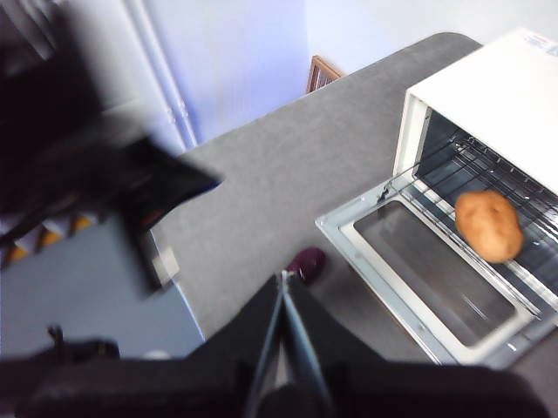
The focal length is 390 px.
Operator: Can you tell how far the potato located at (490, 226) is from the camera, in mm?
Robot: It's about 443 mm away.
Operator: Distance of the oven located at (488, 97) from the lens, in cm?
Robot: Its depth is about 45.8 cm.
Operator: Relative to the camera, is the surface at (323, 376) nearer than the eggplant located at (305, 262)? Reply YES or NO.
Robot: YES
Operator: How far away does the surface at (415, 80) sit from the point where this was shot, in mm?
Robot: Looks like 801 mm.
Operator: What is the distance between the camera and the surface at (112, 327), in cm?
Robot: That's 132.6 cm.
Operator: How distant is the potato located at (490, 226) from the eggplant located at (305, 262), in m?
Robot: Roughly 0.232 m.
